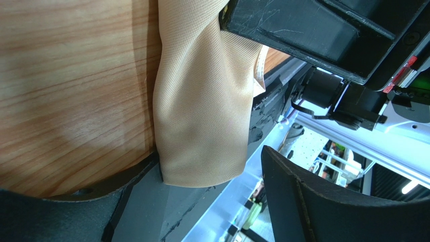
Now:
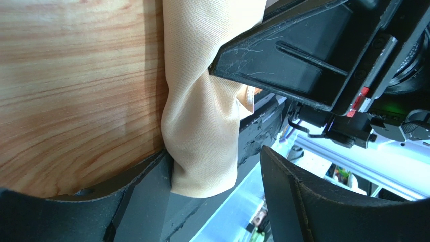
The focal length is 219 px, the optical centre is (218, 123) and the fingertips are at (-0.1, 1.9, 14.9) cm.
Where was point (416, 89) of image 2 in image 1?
out of view
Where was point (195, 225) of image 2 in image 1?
[193, 218]
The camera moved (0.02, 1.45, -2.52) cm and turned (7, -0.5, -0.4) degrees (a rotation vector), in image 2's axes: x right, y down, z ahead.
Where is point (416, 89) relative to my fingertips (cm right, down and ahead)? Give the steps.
Match in image 1: out of view, so can't triangulate
Estimated depth ≈ 18.9 cm
Right of the camera ≈ 17.4 cm
Down from the camera ≈ -2.9 cm
Offset = (right, down, depth) − fingertips = (17.4, -2.9, 18.9) − (-0.1, 1.9, 14.9) = (17.5, -4.8, 4.0) cm
Between the fingers? no
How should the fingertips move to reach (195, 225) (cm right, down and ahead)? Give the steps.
Match in image 1: (193, 218)
Lens distortion: small
With the camera's turn undone = (193, 218) rotated by (-7, 0.5, 0.4) degrees = (193, 251)
Disparity in y = 251 − 225 = 26 px
Pixels from centre = 251 − 123 = 128 px
Depth = (focal length × move down − pixels from centre × move ahead) / disparity = (219 × 1.45 − 128 × (-2.52)) / 26 = (317.55 − (-322.56)) / 26 = 640.11 / 26 = 24.6 cm
Right of the camera = (x − centre x) × depth / focal length = (195 − 218) × 24.6 / 219 = -2.6 cm
Down from the camera = (y − centre y) × depth / focal length = (225 − 123) × 24.6 / 219 = 11.5 cm
Offset = (right, down, depth) − fingertips = (-2.6, 11.5, 24.6) − (-0.1, 1.9, 14.9) = (-2.5, 9.6, 9.7) cm
Between the fingers? no
